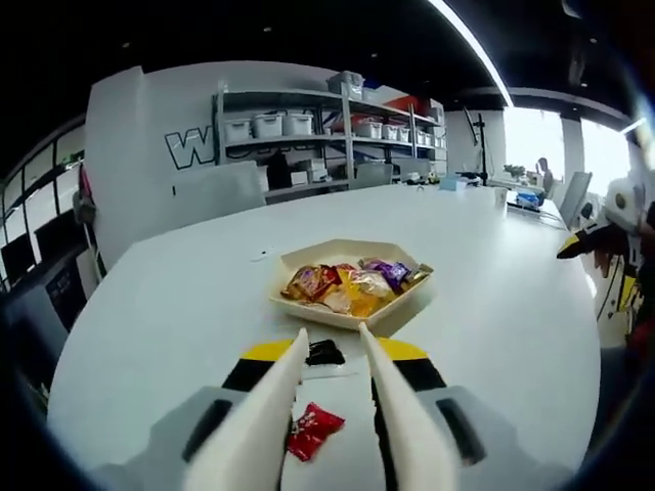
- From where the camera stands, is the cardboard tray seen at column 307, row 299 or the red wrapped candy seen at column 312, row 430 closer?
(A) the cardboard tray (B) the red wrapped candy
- B
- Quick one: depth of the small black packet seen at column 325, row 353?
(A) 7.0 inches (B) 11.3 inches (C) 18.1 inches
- A
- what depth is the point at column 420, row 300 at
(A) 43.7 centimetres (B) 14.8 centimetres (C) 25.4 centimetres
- C
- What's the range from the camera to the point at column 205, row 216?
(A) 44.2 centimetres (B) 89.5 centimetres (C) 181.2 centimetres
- B
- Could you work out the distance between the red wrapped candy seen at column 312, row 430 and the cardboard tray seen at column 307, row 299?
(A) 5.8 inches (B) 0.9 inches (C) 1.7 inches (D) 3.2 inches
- A
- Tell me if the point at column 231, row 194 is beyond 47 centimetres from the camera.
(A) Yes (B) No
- A
